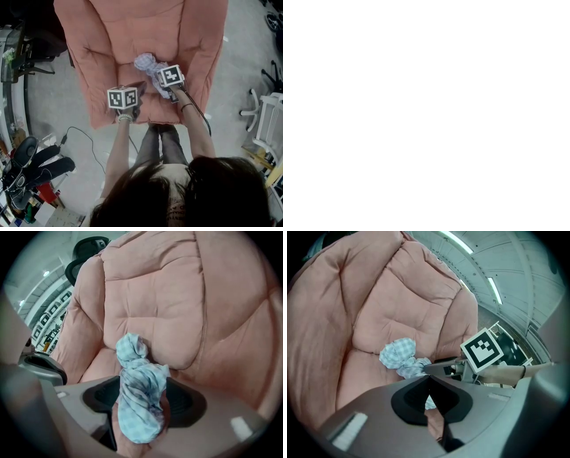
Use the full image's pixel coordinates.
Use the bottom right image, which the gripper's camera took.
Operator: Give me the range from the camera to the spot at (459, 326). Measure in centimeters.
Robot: 31.4 centimeters
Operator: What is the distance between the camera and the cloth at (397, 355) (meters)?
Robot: 0.198 meters
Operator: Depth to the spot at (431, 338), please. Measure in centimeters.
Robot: 31.7 centimeters
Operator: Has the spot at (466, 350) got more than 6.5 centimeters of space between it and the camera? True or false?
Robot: True
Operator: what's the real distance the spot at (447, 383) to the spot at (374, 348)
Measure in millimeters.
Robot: 239 millimeters
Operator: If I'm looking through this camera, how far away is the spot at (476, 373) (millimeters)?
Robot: 103 millimeters
